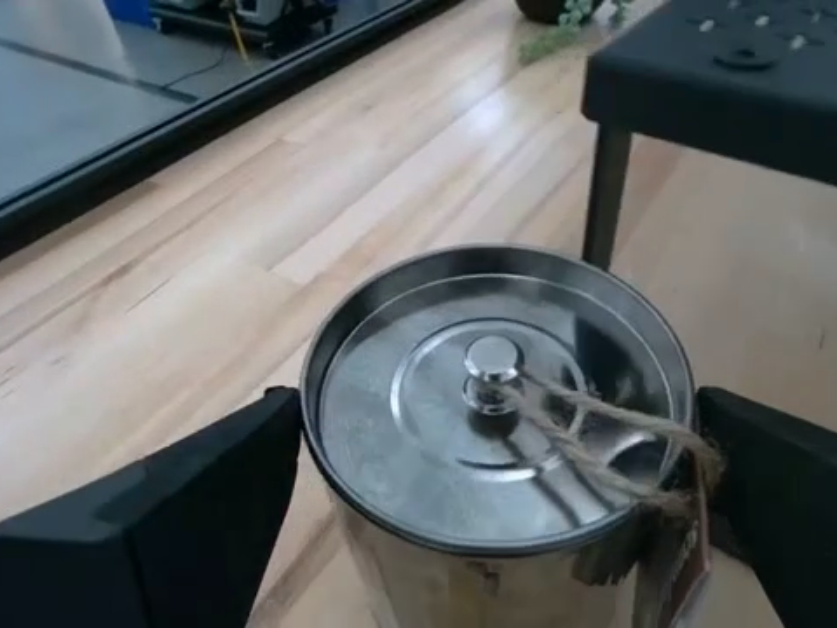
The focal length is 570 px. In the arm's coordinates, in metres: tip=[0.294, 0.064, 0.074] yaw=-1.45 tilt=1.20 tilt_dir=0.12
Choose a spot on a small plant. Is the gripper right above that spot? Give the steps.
Small plant: pixel (558, 37)
Where the gripper would land: (505, 418)
Error right in the image: about 0.077 m
Error up in the image: about 0.435 m
Image right, in the arm's axes = (cos(yaw), sin(yaw)) = (cos(-1.45), sin(-1.45)) = (0.121, -0.993)
Image up, in the arm's axes = (-sin(yaw), cos(yaw)) = (0.993, 0.121)
Move = error right * image right + error up * image up = 0.077 * (0.121, -0.993) + 0.435 * (0.993, 0.121) = (0.441, -0.024) m
New position = tip + move = (0.294, 0.064) + (0.441, -0.024) = (0.735, 0.040) m
Length of the move = sqrt(0.441^2 + (-0.024)^2) = 0.442 m
Lined up (within 0.02 m)? 0.442 >= 0.02, so no
